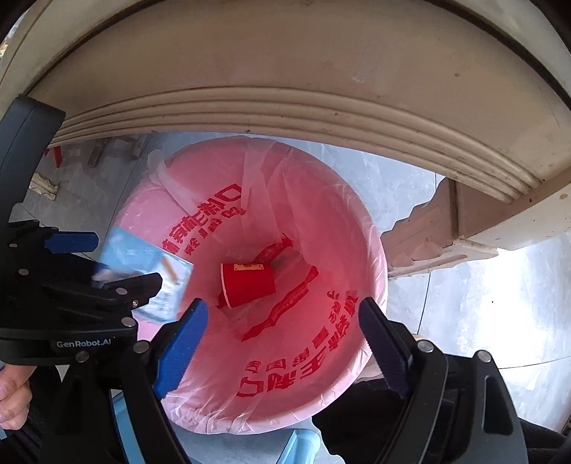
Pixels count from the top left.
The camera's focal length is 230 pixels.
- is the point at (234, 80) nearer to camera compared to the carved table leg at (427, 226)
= yes
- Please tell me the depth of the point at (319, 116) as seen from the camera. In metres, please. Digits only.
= 0.083
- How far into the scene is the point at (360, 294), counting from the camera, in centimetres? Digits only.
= 17.5
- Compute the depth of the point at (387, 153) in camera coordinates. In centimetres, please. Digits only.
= 9.3
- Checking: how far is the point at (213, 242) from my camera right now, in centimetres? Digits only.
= 34.2
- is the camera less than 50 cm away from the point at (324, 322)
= yes
